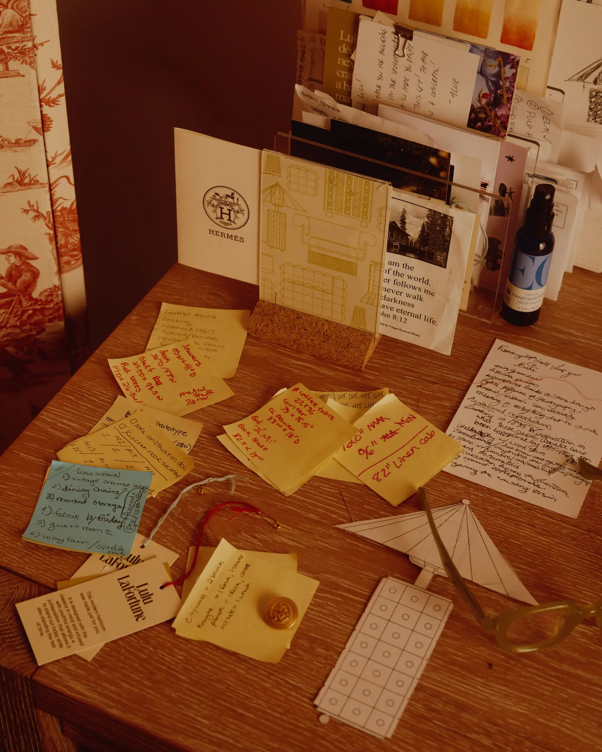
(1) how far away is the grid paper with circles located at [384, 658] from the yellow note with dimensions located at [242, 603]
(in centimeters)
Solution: About 9.4 cm, straight-line.
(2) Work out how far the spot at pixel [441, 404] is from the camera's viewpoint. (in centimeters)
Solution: It's about 88.2 cm away.
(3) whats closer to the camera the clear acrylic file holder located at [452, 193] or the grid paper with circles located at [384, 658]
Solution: The grid paper with circles is closer to the camera.
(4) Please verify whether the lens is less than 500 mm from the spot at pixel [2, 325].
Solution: No
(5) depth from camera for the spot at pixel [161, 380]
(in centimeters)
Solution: Depth: 89.0 cm.
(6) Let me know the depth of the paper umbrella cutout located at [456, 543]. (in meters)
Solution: The depth is 0.790 m.
